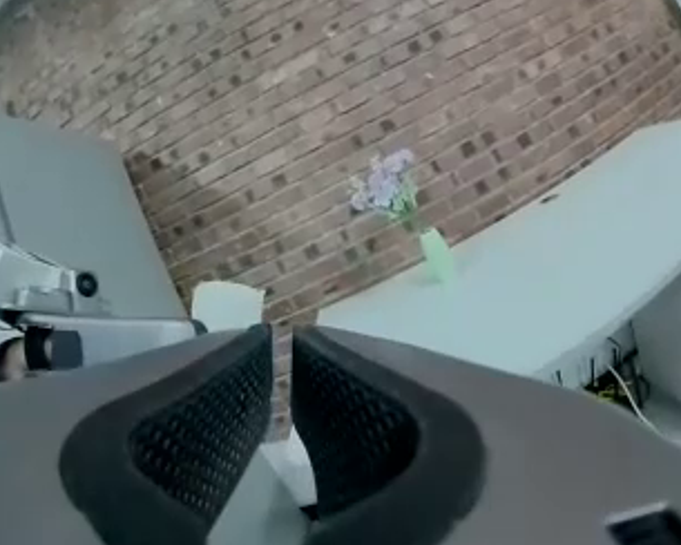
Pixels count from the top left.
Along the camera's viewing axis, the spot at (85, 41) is 84.9 cm out.
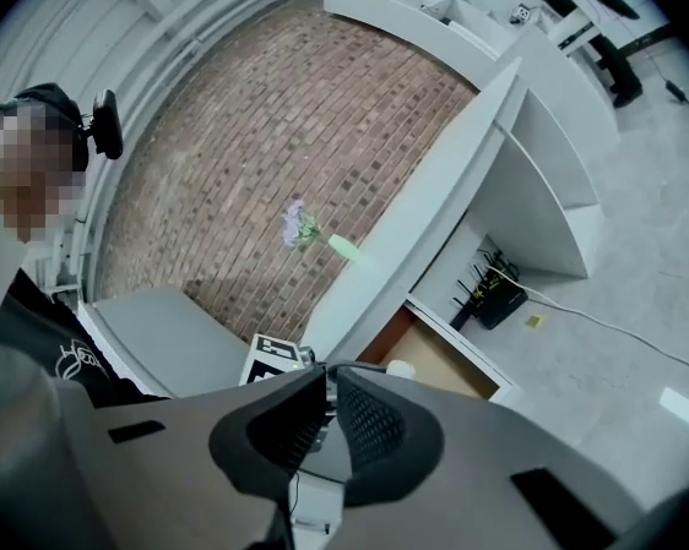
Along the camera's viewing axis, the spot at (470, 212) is 79.3 cm out.
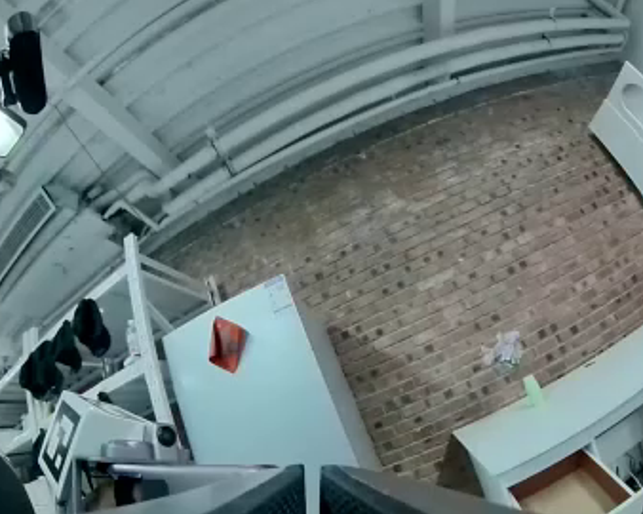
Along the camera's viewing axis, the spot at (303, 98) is 158.0 cm out.
